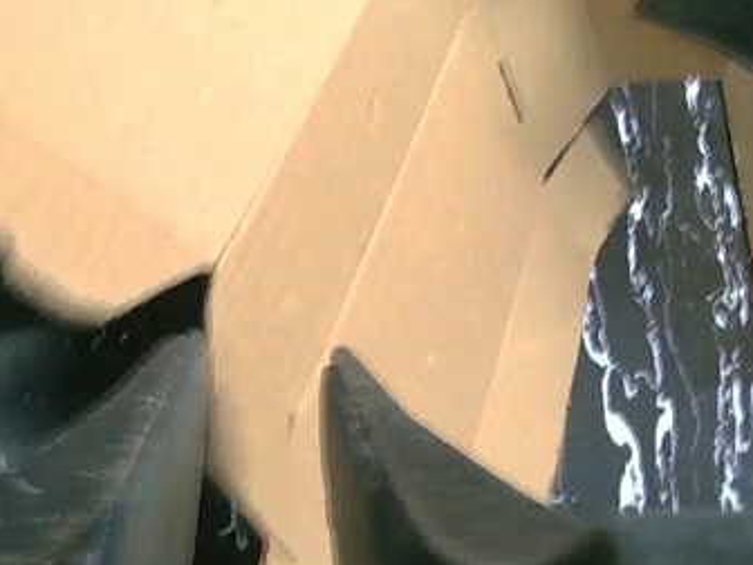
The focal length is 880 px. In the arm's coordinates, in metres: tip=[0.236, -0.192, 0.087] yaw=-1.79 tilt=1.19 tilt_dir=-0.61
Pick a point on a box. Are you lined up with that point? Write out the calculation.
Box: at (157, 3)
Going straight down, the gripper lands at: (41, 375)
Offset right in the picture ≈ 0.034 m
Offset up in the picture ≈ 0.105 m
Picture right, in the arm's axes = (cos(yaw), sin(yaw)) = (cos(-1.79), sin(-1.79)) = (-0.217, -0.976)
Picture up, in the arm's axes = (-sin(yaw), cos(yaw)) = (0.976, -0.217)
Move = offset right · picture right + offset up · picture up = 0.034 · (-0.217, -0.976) + 0.105 · (0.976, -0.217) = (0.095, -0.056) m
New position = tip + move = (0.236, -0.192) + (0.095, -0.056) = (0.331, -0.248) m
Distance to move = √(0.095² + (-0.056)²) = 0.110 m
Lined up (within 0.02 m)? 0.110 ≥ 0.02, so no
